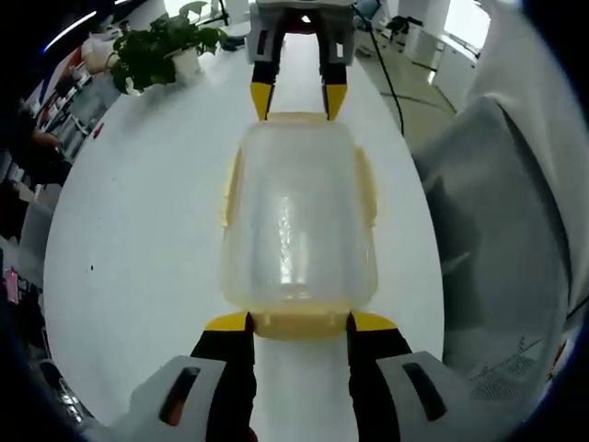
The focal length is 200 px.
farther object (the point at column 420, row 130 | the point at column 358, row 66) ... The point at column 420, row 130.
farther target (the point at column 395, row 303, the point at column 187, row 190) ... The point at column 187, row 190.
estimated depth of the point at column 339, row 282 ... 184 mm.
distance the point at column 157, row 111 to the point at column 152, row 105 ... 90 mm.
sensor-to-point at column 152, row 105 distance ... 388 mm.
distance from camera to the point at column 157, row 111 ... 364 mm.
